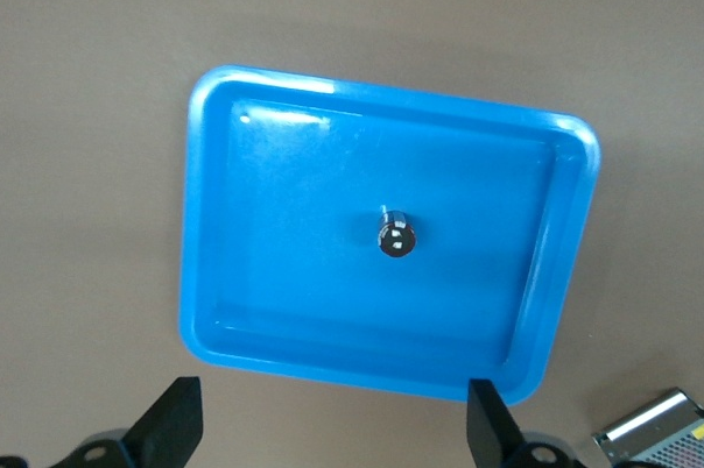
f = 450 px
The side offset from the fingertips to the blue tray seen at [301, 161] works out to 4 cm left.
The remaining forward travel before the fingers are even with the blue tray is 24 cm.
